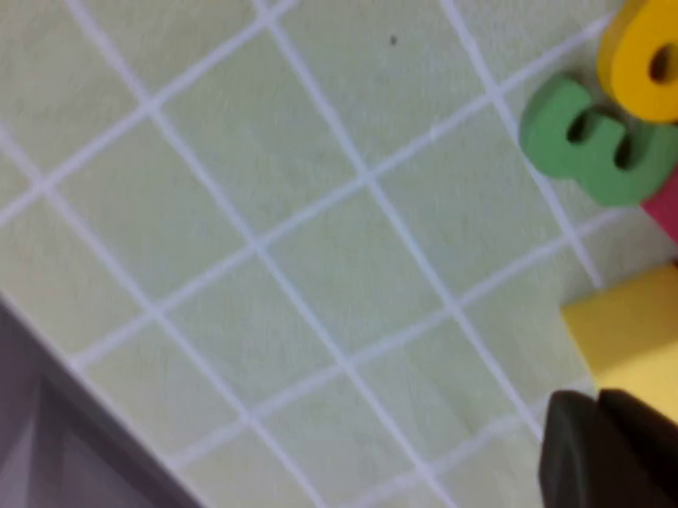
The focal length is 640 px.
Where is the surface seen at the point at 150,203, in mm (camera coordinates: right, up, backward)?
(-52, 17, -187)

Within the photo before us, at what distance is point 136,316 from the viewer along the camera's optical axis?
204mm

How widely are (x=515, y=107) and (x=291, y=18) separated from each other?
0.202 feet

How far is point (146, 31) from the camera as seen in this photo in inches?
6.47

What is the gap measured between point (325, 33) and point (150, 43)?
0.045 meters

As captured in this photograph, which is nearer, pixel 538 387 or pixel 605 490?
pixel 605 490

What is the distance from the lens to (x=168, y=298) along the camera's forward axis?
20.1 centimetres

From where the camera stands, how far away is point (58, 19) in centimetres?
16.3

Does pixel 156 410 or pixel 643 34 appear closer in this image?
pixel 643 34

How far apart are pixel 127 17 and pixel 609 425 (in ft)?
0.462

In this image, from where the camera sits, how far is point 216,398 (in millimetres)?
218

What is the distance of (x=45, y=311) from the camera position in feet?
0.658

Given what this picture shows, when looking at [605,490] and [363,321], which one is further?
[363,321]

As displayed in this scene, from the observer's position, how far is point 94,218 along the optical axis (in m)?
0.190

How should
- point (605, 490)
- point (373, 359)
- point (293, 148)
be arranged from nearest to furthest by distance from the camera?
point (605, 490), point (293, 148), point (373, 359)

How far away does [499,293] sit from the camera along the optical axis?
194 mm

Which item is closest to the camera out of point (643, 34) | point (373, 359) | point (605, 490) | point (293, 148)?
point (605, 490)

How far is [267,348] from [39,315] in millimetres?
71

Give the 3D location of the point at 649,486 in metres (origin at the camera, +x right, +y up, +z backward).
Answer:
(0.040, -0.029, -0.082)

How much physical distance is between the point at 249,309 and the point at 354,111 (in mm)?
70

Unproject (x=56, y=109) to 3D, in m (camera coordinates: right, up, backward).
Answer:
(-0.074, 0.041, -0.175)

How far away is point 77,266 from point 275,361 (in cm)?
6.8

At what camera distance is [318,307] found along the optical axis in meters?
0.200
